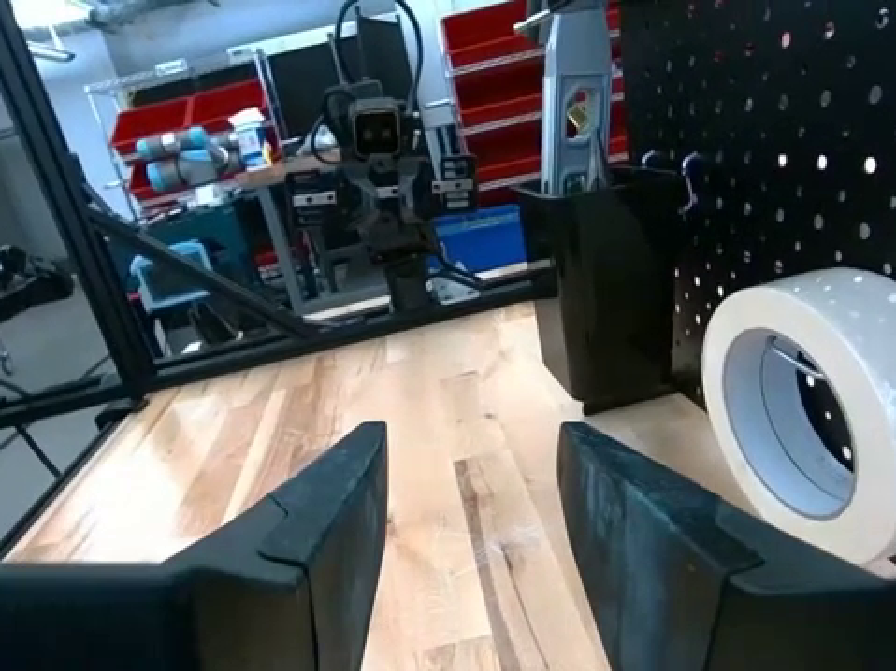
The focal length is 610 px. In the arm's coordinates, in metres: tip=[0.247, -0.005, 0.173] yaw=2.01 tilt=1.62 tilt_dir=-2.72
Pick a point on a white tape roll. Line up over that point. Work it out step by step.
White tape roll: pixel (840, 316)
Where the gripper would land: below the picture
Gap right in the picture ≈ 0.133 m
Gap up in the picture ≈ 0.106 m
Picture right, in the arm's axes = (cos(yaw), sin(yaw)) = (cos(2.01), sin(2.01)) = (-0.425, 0.905)
Picture up, in the arm's axes = (-sin(yaw), cos(yaw)) = (-0.905, -0.425)
Move = gap right · picture right + gap up · picture up = 0.133 · (-0.425, 0.905) + 0.106 · (-0.905, -0.425) = (-0.152, 0.075) m
Goal = tip + move = (0.247, -0.005) + (-0.152, 0.075) = (0.095, 0.070) m
Length of the move = √((-0.152)² + 0.075²) = 0.169 m
Already lined up (within 0.02 m)? 0.169 ≥ 0.02, so no
